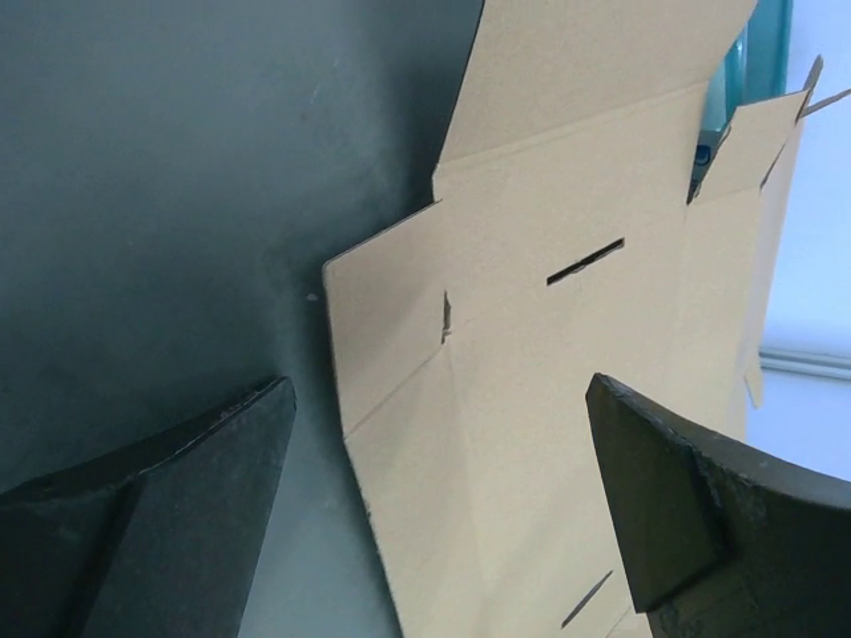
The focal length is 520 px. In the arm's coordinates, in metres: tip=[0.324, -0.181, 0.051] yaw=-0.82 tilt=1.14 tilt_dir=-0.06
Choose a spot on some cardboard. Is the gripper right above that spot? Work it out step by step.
Cardboard: pixel (563, 262)
Where the gripper would land: (364, 372)
Gap right in the picture ≈ 0.107 m
Gap up in the picture ≈ 0.027 m
Picture right, in the arm's axes = (cos(yaw), sin(yaw)) = (cos(-0.82), sin(-0.82)) = (0.682, -0.731)
Picture up, in the arm's axes = (-sin(yaw), cos(yaw)) = (0.731, 0.682)
Move = gap right × picture right + gap up × picture up = 0.107 × (0.682, -0.731) + 0.027 × (0.731, 0.682) = (0.093, -0.060) m
New position = tip + move = (0.324, -0.181) + (0.093, -0.060) = (0.417, -0.241) m
Distance to move = √(0.093² + (-0.060)²) = 0.111 m
Lined up (within 0.02 m)? 0.111 ≥ 0.02, so no
